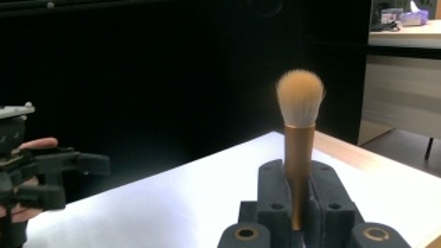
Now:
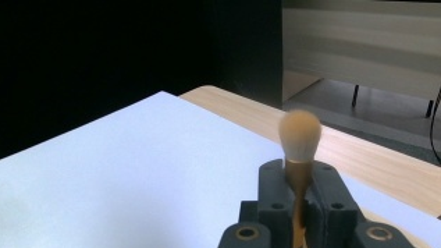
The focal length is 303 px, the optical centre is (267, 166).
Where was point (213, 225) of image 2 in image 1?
hidden
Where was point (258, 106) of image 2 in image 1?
[360, 151]
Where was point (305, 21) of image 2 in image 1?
[384, 76]
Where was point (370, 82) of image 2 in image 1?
out of view
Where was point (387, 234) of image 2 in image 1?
on the gripper
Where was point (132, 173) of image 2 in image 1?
hidden
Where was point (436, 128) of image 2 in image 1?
out of view
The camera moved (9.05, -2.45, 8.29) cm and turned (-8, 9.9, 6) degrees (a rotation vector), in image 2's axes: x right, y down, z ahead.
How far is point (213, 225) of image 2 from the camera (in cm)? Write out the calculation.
Match in image 1: hidden, so can't triangulate
Depth ≈ 30.3 cm
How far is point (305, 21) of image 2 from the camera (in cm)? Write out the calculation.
Match in image 1: (384, 76)
Lens distortion: small
With the camera's turn undone = (384, 76) rotated by (8, -9.9, -6) degrees = (320, 24)
Disparity in x = 320 - 305 = 15 px
Pixels from centre = 320 - 267 = 53 px
Depth = (focal length × move right - pixels from centre × move ahead) / disparity = (303 × 9.05 - 53 × 8.29) / 15 = (2742.15 - 439.37) / 15 = 2302.78 / 15 = 153.5 cm
